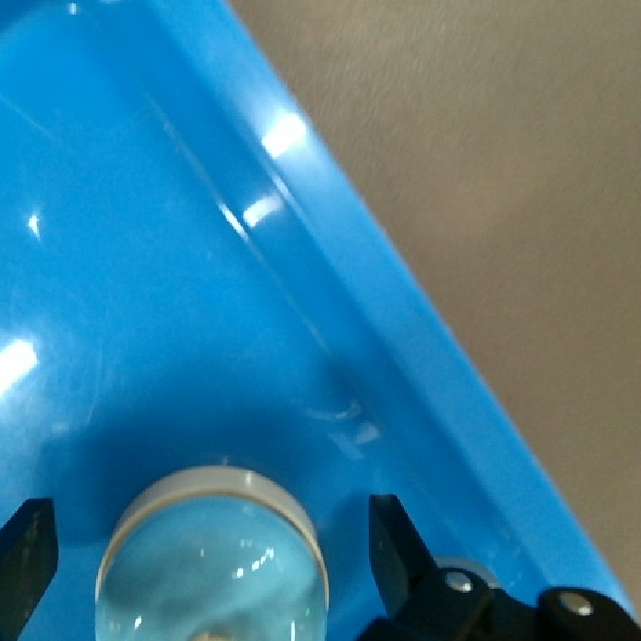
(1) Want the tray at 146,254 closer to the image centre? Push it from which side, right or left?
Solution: left
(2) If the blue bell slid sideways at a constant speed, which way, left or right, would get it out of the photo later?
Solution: right
